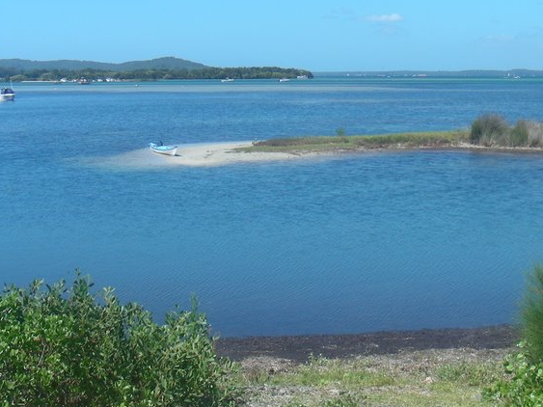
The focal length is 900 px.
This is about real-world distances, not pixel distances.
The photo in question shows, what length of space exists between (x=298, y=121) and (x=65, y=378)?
6391 cm

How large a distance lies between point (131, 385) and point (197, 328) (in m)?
0.84

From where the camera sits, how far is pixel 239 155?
4005cm

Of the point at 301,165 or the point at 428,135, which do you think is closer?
the point at 301,165

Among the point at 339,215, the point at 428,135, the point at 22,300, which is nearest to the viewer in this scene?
the point at 22,300

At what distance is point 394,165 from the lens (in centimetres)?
3644

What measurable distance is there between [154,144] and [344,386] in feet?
119

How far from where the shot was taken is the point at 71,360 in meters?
6.68

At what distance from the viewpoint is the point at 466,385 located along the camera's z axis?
9471mm

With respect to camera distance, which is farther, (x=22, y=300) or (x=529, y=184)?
(x=529, y=184)

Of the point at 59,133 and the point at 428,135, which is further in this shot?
the point at 59,133

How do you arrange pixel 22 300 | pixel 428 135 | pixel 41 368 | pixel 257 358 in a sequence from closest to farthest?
pixel 41 368, pixel 22 300, pixel 257 358, pixel 428 135

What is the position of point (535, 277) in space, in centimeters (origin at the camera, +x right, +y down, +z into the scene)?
(256, 72, 859)

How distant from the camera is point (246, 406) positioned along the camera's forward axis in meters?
7.76

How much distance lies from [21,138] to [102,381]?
1873 inches

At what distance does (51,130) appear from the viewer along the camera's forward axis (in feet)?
193

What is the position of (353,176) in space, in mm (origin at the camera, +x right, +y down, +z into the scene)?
(3007, -971, 32802)

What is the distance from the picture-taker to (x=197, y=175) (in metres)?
34.2

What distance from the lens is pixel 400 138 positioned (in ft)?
144

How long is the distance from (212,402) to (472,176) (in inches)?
1070

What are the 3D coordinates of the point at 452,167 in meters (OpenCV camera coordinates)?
(7.34, -1.46, 35.95)

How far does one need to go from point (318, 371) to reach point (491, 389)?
2463mm

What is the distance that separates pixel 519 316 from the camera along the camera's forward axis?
941 cm
